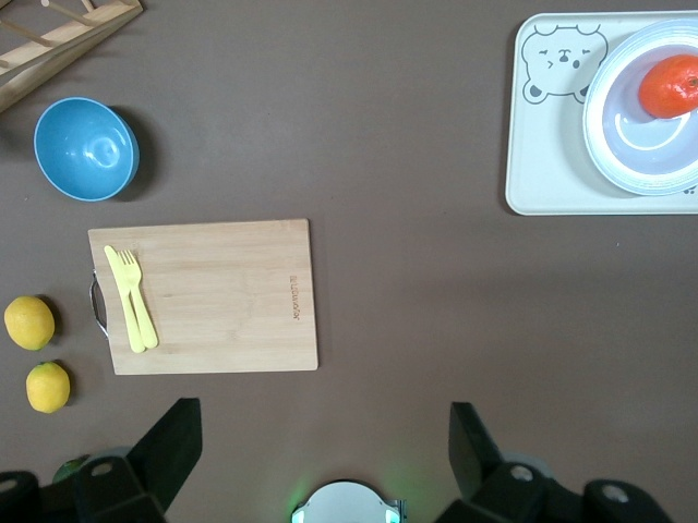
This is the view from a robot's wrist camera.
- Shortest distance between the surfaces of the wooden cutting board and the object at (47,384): 7.9 centimeters
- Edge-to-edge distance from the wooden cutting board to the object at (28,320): 7.5 centimeters
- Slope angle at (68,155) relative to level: 42 deg
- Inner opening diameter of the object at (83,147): 12.4 centimeters
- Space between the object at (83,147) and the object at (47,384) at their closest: 28.0 centimeters
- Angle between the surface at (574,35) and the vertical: 89 deg
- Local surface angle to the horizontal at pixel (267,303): 0 deg
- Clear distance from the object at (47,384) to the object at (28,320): 3.6 centimeters
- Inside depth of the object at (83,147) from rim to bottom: 4.0 centimeters
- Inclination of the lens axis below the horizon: 78 deg
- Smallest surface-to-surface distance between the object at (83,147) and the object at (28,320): 17.8 centimeters
